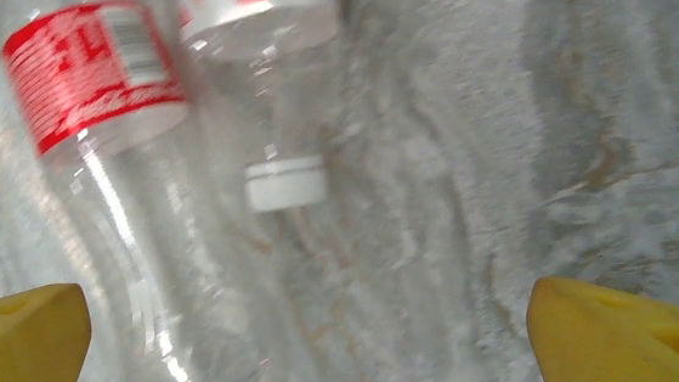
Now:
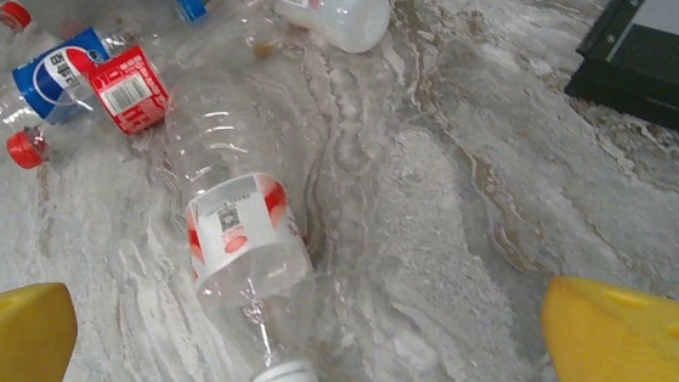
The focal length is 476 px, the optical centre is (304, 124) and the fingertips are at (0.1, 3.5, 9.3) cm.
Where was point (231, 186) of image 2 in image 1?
out of view
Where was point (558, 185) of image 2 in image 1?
[649, 12]
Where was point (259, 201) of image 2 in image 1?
out of view
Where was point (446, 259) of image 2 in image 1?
[490, 66]
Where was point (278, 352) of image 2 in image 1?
[290, 144]
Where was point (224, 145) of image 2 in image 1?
out of view
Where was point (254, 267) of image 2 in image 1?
[276, 34]
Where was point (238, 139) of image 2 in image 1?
out of view
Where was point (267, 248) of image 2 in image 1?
[298, 12]
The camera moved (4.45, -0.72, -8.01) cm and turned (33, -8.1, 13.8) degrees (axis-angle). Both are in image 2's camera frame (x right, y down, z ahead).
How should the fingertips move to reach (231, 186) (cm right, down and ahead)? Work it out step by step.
Same point in image 1: out of view, so can't triangulate
Estimated depth ≈ 27.4 cm
Right of the camera = (x - centre x) * depth / focal length = (231 - 304) * 27.4 / 476 = -4.2 cm
Down from the camera = (y - centre y) * depth / focal length = (186 - 124) * 27.4 / 476 = 3.6 cm
Offset = (right, down, depth) - fingertips = (-4.2, 3.6, 27.4) - (0.1, 3.5, 9.3) = (-4.3, 0.1, 18.1) cm
Is that point where the fingertips would close? no
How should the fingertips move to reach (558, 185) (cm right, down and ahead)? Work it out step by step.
Same point in image 1: (649, 12)
Lens distortion: small
Without the rotation = (649, 12) rotated by (-33, 8.1, -13.8) degrees = (748, 196)
Disparity in x = 748 - 558 = 190 px
Pixels from centre = 748 - 304 = 444 px
Depth = (focal length * move right - pixels from centre * move ahead) / disparity = (476 * 4.45 - 444 * (-8.01)) / 190 = (2118.2 - (-3556.44)) / 190 = 5674.64 / 190 = 29.9 cm
Right of the camera ≈ 16.1 cm
Down from the camera ≈ 3.9 cm
Offset = (right, down, depth) - fingertips = (16.1, 3.9, 29.9) - (0.1, 3.5, 9.3) = (16.0, 0.4, 20.6) cm
Is that point where the fingertips would close? no
